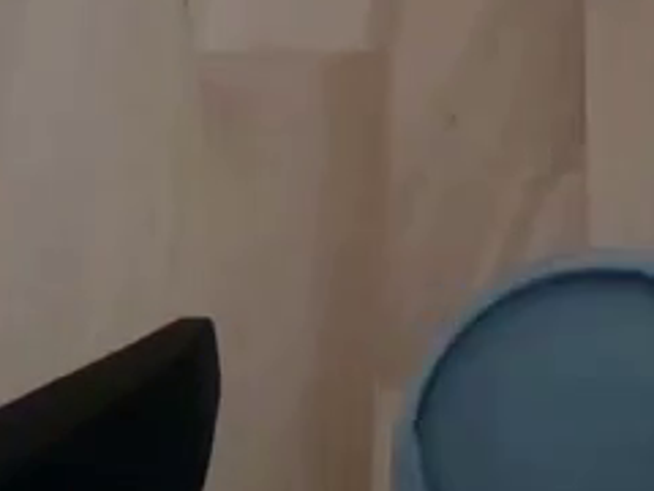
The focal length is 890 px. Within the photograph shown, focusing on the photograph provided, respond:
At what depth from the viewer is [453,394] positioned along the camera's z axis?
5.60 inches

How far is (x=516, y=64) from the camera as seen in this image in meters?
0.20

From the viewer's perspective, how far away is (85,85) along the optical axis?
0.23m

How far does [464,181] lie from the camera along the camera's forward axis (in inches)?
7.97

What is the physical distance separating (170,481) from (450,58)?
5.54 inches

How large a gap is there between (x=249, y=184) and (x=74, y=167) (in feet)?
0.14

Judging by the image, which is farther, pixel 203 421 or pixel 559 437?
pixel 559 437

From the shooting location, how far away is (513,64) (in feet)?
0.67

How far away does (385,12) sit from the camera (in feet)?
0.70

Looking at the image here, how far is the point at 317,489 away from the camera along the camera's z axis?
19.6cm

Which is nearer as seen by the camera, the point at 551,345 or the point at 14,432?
the point at 14,432

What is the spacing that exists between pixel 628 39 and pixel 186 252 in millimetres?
116

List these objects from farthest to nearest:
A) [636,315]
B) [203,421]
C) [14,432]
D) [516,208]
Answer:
[516,208], [636,315], [203,421], [14,432]

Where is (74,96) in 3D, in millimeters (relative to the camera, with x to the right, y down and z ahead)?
(-60, -37, 227)

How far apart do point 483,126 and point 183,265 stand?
3.02 inches

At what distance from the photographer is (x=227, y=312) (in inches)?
8.21

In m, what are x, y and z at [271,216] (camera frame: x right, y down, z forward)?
(-0.012, -0.007, 0.211)

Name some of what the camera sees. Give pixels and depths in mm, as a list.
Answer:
- blue-grey-topped can (603, 465): 138 mm
